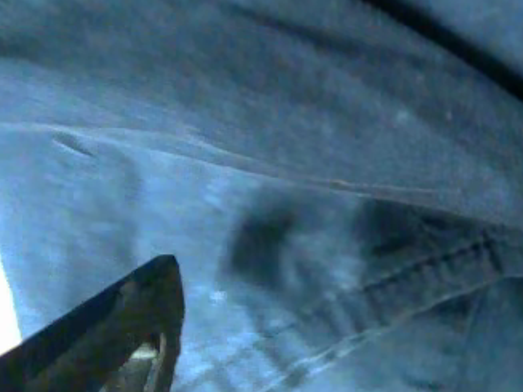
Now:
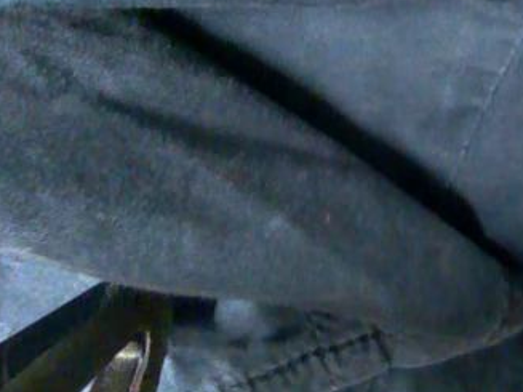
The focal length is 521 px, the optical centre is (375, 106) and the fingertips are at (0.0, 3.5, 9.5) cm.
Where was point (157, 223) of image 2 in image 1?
[300, 111]
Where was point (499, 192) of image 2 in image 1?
out of view
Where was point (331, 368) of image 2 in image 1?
[444, 277]
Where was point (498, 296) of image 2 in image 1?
out of view
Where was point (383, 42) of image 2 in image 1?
out of view
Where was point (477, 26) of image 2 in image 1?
out of view
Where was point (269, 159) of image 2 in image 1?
[389, 61]
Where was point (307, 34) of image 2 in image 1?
out of view
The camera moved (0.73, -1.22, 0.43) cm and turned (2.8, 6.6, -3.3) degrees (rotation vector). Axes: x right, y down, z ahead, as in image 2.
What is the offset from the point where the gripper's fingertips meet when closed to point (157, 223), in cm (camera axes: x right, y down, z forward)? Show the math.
Same point in image 1: (300, 111)
Lens distortion: small
With the camera's turn undone = (300, 111) rotated by (-2.8, -6.6, 3.3) degrees = (236, 131)
Shift in y = 131 - 223 = -92 px
Pixels from centre = 131 - 106 = 25 px
Depth = (focal length · move down - pixels from centre · move ahead) / shift = (521 · (-1.22) - 25 · 0.43) / (-92) = (-635.62 - 10.75) / (-92) = -646.37 / (-92) = 7.0 cm
Right of the camera = (x - centre x) · depth / focal length = (157 - 375) · 7.0 / 521 = -2.9 cm
Down from the camera = (y - centre y) · depth / focal length = (223 - 106) · 7.0 / 521 = 1.6 cm
Offset = (right, down, depth) - fingertips = (-2.9, 1.6, 7.0) - (0.0, 3.5, 9.5) = (-2.9, -1.9, -2.5) cm
Between the fingers? no
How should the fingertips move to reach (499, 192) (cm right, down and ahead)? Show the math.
Same point in image 1: out of view, so can't triangulate
Estimated depth ≈ 10.5 cm
Right of the camera = (x - centre x) · depth / focal length = (499 - 375) · 10.5 / 521 = 2.5 cm
Down from the camera = (y - centre y) · depth / focal length = (192 - 106) · 10.5 / 521 = 1.7 cm
Offset = (right, down, depth) - fingertips = (2.5, 1.7, 10.5) - (0.0, 3.5, 9.5) = (2.5, -1.8, 1.0) cm
Between the fingers? no
